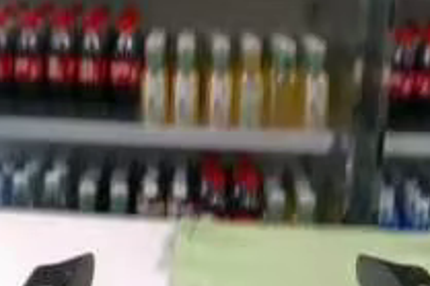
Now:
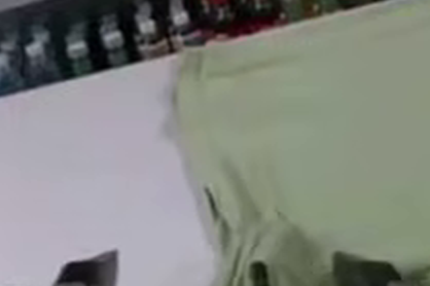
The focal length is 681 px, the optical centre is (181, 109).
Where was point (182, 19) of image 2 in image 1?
[181, 192]
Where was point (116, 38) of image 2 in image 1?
[122, 190]
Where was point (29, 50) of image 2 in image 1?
[47, 177]
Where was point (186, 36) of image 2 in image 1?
[180, 206]
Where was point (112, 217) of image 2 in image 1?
out of view
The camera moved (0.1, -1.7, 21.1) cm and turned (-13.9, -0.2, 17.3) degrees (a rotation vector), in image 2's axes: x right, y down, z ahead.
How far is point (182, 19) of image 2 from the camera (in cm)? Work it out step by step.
In image 1: (181, 192)
Lens distortion: small
Without the rotation = (181, 192) rotated by (13.9, 0.2, -17.3) degrees = (183, 24)
Disparity in y = 24 - 19 = 5 px, too small to triangulate
Estimated depth: about 130.6 cm
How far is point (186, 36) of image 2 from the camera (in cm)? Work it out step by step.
In image 1: (180, 206)
Lens distortion: small
Without the rotation = (180, 206) rotated by (13.9, 0.2, -17.3) degrees = (186, 38)
Disparity in y = 38 - 36 = 2 px, too small to triangulate
Estimated depth: about 129.7 cm
